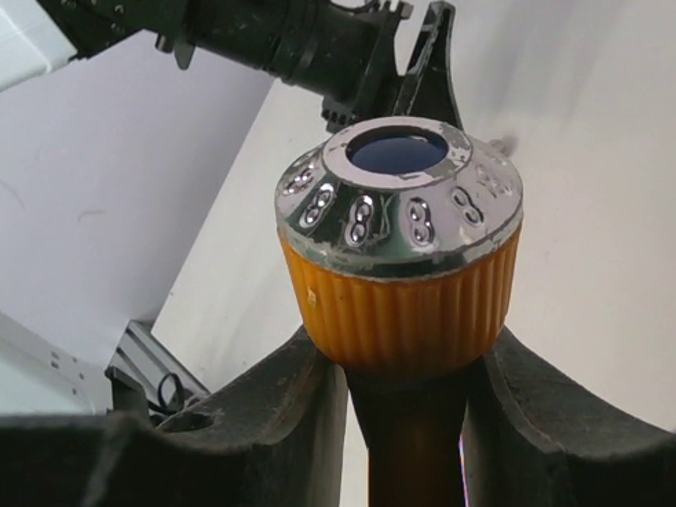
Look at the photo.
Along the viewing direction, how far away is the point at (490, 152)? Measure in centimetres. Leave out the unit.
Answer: 9.4
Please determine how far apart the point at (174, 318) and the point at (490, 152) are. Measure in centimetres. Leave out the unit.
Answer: 75.5
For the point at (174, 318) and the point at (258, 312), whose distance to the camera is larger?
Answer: point at (174, 318)
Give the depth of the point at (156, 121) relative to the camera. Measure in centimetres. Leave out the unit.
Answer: 83.9
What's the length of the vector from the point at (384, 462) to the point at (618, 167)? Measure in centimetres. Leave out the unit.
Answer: 36.2
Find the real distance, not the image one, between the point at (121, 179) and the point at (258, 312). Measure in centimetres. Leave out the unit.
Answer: 30.9
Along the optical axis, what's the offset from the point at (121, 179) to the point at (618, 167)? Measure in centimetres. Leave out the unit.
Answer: -43.4
